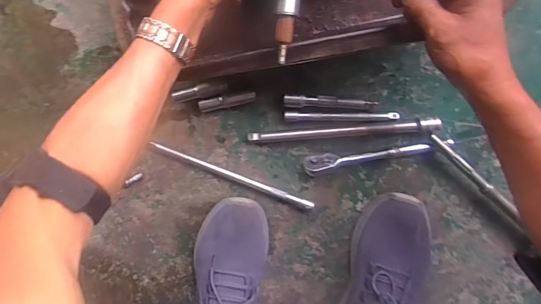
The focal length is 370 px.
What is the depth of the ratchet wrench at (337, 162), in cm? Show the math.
Opposite edges: (303, 169), (430, 143)
Real size across the view ≈ 17.8 cm
Size in pixels = √((430 − 303)² + (169 − 143)²) = 130 px
Distance from the camera = focal length × real size / size in pixels = 370 × 17.8 / 130 = 50.7 cm
